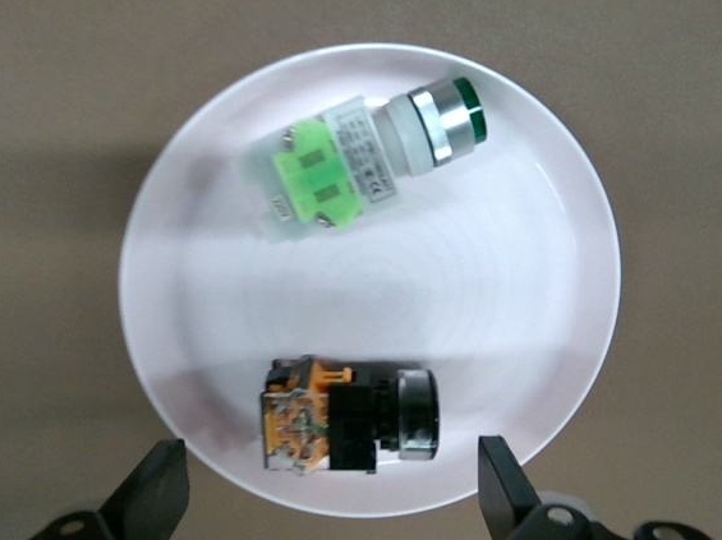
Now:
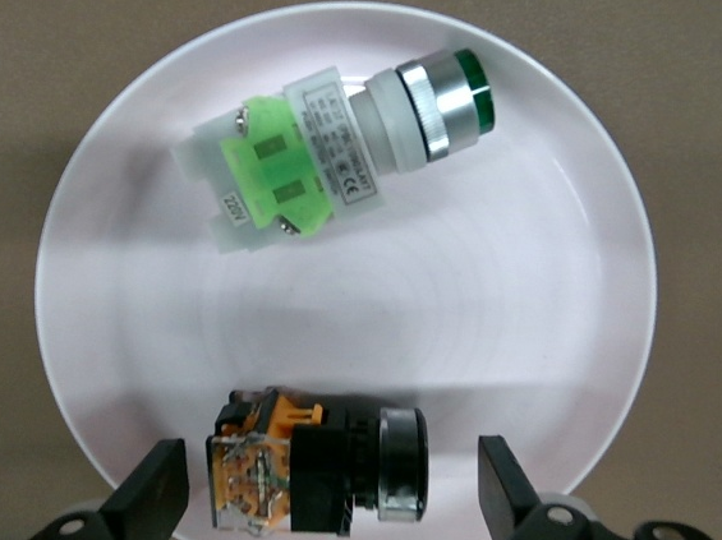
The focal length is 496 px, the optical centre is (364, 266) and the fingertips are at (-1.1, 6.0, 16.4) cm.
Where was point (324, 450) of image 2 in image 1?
[354, 402]
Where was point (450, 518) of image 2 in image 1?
[458, 458]
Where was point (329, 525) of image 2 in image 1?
[359, 464]
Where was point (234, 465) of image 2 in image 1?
[282, 416]
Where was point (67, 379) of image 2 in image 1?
[144, 348]
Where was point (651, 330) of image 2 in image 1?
[617, 301]
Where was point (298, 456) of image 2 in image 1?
[334, 407]
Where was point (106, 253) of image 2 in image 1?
[174, 245]
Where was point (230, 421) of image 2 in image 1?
[276, 382]
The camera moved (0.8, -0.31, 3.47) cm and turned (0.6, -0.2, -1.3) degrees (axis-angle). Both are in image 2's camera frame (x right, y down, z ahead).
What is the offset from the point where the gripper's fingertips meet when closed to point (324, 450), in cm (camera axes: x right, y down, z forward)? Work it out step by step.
Match in image 1: (354, 402)
Lens distortion: small
Corrected for the turn = (354, 402) rotated by (-0.6, 0.2, 1.3) degrees = (353, 407)
Parallax in y = 407 − 450 = -43 px
Pixels from centre = 407 − 266 = 141 px
Depth = (focal length × move down − pixels from centre × move ahead) ÷ parallax = (496 × (-0.31) − 141 × 3.47) ÷ (-43) = (-153.76 − 489.27) ÷ (-43) = -643.03 ÷ (-43) = 15.0 cm
Right of the camera = (x − centre x) × depth ÷ focal length = (324 − 364) × 15.0 ÷ 496 = -1.2 cm
Down from the camera = (y − centre y) × depth ÷ focal length = (450 − 266) × 15.0 ÷ 496 = 5.6 cm
From the fingertips = (right, down, depth) − fingertips = (-1.2, 5.6, 15.0) − (-1.1, 6.0, 16.4) = (-0.1, -0.4, -1.4) cm
Between the fingers? yes
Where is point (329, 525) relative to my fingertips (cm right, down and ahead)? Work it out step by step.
Match in image 1: (359, 464)
Lens distortion: small
Corrected for the turn = (359, 464) rotated by (-0.6, 0.2, 1.3) degrees = (356, 470)
Parallax in y = 470 − 525 = -55 px
Pixels from centre = 470 − 266 = 204 px
Depth = (focal length × move down − pixels from centre × move ahead) ÷ parallax = (496 × (-0.31) − 204 × 3.47) ÷ (-55) = (-153.76 − 707.88) ÷ (-55) = -861.64 ÷ (-55) = 15.7 cm
Right of the camera = (x − centre x) × depth ÷ focal length = (329 − 364) × 15.7 ÷ 496 = -1.1 cm
Down from the camera = (y − centre y) × depth ÷ focal length = (525 − 266) × 15.7 ÷ 496 = 8.2 cm
From the fingertips = (right, down, depth) − fingertips = (-1.1, 8.2, 15.7) − (-1.1, 6.0, 16.4) = (0.0, 2.2, -0.7) cm
Between the fingers? no
